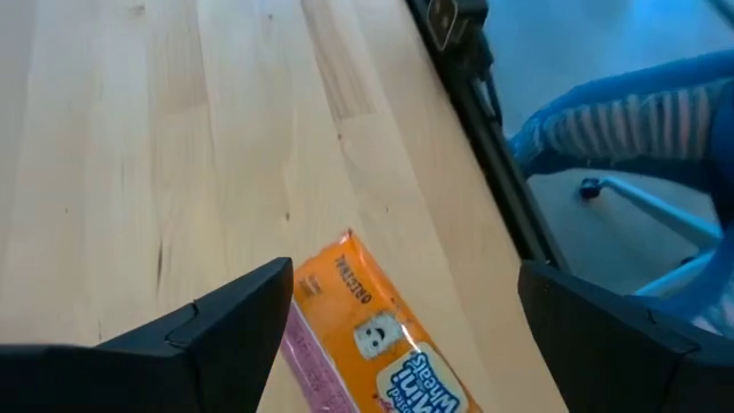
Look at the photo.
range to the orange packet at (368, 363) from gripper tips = 28 millimeters
